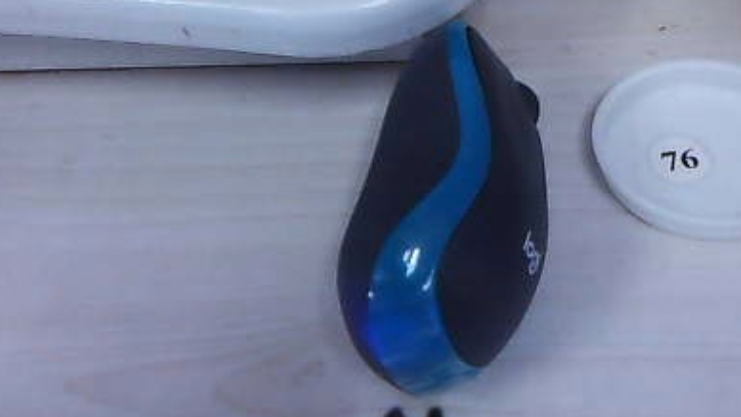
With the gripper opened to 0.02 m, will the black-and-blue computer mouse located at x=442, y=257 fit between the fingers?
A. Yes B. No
B
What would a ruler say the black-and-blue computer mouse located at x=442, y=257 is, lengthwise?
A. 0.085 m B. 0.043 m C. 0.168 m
A
